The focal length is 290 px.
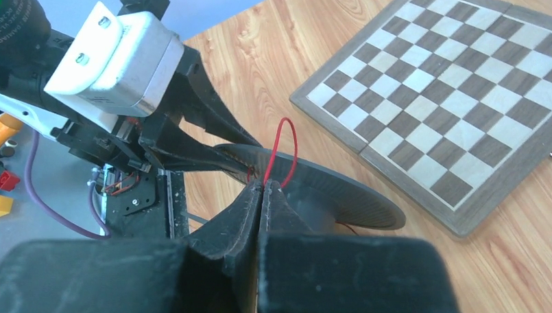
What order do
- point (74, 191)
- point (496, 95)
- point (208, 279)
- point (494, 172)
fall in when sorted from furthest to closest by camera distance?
1. point (74, 191)
2. point (496, 95)
3. point (494, 172)
4. point (208, 279)

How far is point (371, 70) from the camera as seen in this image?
0.42 metres

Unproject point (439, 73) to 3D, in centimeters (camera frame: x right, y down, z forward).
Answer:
(21.2, -10.7, 38.1)

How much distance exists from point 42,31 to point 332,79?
0.34 metres

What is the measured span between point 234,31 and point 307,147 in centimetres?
31.8

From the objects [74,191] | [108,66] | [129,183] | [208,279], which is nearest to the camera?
[208,279]

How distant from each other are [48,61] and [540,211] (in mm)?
458

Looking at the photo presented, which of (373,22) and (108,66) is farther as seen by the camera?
(373,22)

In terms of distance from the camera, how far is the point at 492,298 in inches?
11.53

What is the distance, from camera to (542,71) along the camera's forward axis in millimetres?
341

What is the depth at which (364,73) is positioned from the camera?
420 millimetres

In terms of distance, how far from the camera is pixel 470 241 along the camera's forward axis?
0.32 metres

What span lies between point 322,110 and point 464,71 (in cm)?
18.4

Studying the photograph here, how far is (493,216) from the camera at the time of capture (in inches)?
12.60

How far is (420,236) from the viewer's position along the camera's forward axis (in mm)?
336

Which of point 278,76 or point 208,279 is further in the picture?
point 278,76

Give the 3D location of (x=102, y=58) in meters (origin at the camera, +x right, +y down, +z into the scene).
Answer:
(-0.083, -0.047, 0.137)

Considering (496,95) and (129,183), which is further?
(129,183)

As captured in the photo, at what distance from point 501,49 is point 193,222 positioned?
0.47 metres

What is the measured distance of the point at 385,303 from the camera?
2.9cm

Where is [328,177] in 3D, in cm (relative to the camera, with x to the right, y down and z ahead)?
(4.1, 1.6, 23.2)

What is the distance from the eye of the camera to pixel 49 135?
0.38 metres

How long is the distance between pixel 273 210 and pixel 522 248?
0.33 metres
